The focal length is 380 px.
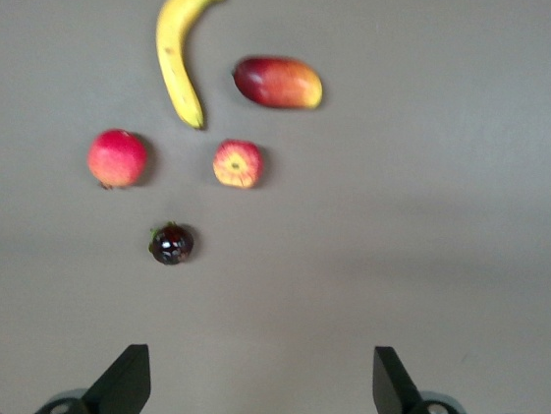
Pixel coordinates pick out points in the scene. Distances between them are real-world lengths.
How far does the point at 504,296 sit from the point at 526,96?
0.994ft

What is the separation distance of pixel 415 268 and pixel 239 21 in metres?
0.451

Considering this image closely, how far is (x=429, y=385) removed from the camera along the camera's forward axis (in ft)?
2.008

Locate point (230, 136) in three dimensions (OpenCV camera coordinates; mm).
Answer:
(-67, -104, 571)

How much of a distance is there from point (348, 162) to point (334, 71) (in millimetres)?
132

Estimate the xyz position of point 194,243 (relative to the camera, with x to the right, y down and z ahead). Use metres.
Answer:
(-0.125, 0.057, 0.597)

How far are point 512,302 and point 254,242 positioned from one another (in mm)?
419

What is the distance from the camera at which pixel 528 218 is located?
0.564 meters

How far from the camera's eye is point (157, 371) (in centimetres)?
63.2

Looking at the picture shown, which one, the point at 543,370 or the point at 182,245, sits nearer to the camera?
the point at 182,245

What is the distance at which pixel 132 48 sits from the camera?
1.833 feet

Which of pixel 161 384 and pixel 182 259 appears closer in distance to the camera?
pixel 182 259

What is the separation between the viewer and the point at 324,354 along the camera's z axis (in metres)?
0.613

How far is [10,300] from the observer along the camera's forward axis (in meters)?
0.625

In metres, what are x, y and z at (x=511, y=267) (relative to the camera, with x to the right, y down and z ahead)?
(0.367, 0.095, 0.576)

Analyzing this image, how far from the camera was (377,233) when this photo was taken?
22.83 inches

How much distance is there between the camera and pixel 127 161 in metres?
0.523

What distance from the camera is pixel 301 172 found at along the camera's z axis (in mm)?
573

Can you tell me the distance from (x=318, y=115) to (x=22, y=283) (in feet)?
1.783

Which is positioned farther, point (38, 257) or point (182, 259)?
point (38, 257)

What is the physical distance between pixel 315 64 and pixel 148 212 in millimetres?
334
